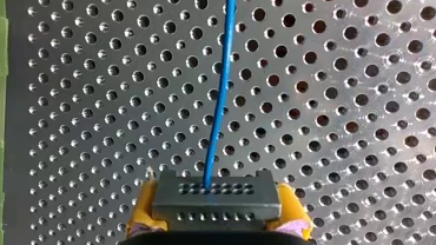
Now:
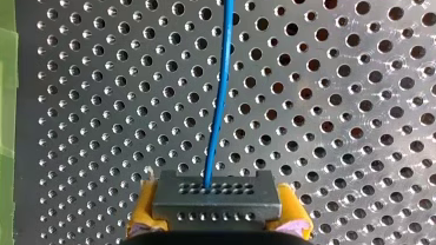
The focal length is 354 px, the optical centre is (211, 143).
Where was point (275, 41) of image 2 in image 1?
[271, 33]
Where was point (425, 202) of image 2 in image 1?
[419, 197]
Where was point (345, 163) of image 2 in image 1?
[340, 157]
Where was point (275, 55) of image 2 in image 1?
[271, 47]
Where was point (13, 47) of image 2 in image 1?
[3, 34]
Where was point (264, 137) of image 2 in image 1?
[259, 130]
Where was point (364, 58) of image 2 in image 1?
[361, 51]
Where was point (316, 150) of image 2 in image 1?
[311, 143]
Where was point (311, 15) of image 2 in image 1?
[309, 7]
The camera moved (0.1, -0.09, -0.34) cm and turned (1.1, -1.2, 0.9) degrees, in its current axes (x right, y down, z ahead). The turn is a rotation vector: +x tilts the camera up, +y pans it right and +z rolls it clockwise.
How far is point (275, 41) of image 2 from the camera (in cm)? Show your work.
Match in image 1: (271, 33)
Lens distortion: small
Without the rotation = (271, 33) rotated by (-1.1, 1.2, -0.9) degrees = (277, 39)
Parallax in x = 277 - 275 = 2 px, too small to triangulate
Depth ≈ 24.7 cm
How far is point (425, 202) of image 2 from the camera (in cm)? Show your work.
Match in image 1: (419, 197)
Lens distortion: small
Without the rotation = (419, 197) rotated by (-1.1, 1.2, -0.9) degrees = (431, 201)
Parallax in x = 431 - 425 = 6 px, too small to triangulate
Depth ≈ 25.6 cm
